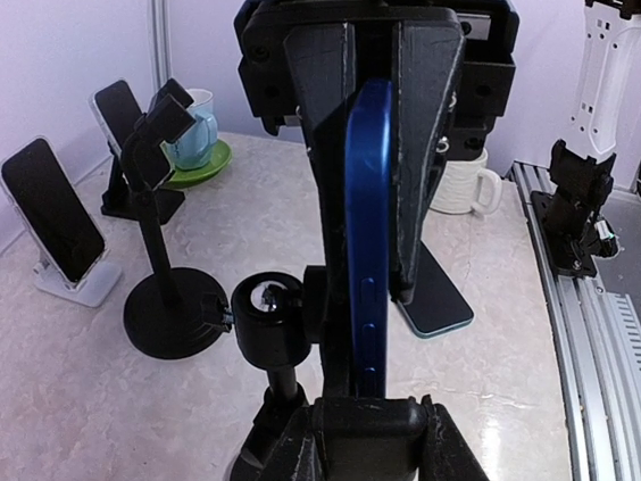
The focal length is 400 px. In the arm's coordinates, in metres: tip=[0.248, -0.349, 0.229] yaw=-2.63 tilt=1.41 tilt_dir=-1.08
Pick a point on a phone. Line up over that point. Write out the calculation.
Phone: at (57, 223)
Where the gripper would land: (369, 422)
Error right in the picture ~ -0.302 m
Error up in the picture ~ 0.219 m
Picture right, in the arm's axes = (cos(yaw), sin(yaw)) = (cos(-2.63), sin(-2.63)) = (-0.872, -0.490)
Picture up, in the arm's axes = (-sin(yaw), cos(yaw)) = (0.490, -0.872)
Move = error right * picture right + error up * picture up = -0.302 * (-0.872, -0.490) + 0.219 * (0.490, -0.872) = (0.371, -0.043) m
Goal = tip + move = (0.248, -0.349) + (0.371, -0.043) = (0.619, -0.392) m
Length of the move = sqrt(0.371**2 + (-0.043)**2) = 0.373 m
Lined up already (within 0.02 m)? 0.373 >= 0.02, so no
